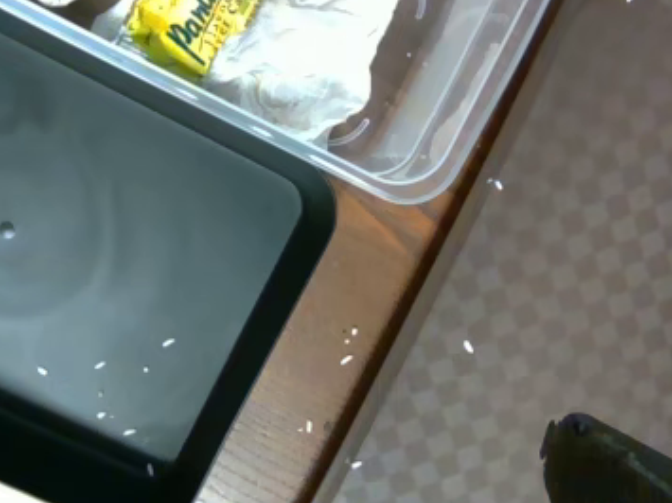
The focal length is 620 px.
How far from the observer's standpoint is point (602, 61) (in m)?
0.326

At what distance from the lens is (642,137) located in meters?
0.335

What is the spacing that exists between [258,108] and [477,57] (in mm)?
101

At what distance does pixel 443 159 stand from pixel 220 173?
0.122 metres

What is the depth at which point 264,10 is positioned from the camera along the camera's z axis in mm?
265

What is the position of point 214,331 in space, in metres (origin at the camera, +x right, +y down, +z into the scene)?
(-0.062, 0.040, 0.305)

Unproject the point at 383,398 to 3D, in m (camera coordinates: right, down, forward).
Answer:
(0.023, 0.076, 0.327)

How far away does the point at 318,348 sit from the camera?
319 mm

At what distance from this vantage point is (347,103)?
0.288m

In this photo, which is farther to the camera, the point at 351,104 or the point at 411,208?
the point at 411,208

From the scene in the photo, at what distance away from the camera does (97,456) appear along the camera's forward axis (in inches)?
11.84

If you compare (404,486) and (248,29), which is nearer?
(248,29)

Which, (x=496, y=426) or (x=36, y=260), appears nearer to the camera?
(x=36, y=260)

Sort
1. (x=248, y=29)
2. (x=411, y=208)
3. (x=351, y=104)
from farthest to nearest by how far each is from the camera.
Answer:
(x=411, y=208)
(x=351, y=104)
(x=248, y=29)

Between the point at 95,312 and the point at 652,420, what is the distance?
0.301m

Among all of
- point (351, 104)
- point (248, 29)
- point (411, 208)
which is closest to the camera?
point (248, 29)

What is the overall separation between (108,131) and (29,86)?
43mm

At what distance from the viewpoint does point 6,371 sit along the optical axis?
0.289 metres

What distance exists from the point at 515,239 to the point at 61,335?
235 mm

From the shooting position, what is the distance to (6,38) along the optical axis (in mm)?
269

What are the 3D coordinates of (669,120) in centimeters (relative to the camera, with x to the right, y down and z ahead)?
(17.0, -6.8, 33.6)

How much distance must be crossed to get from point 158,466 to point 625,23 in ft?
1.074

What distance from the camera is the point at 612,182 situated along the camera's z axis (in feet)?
1.098
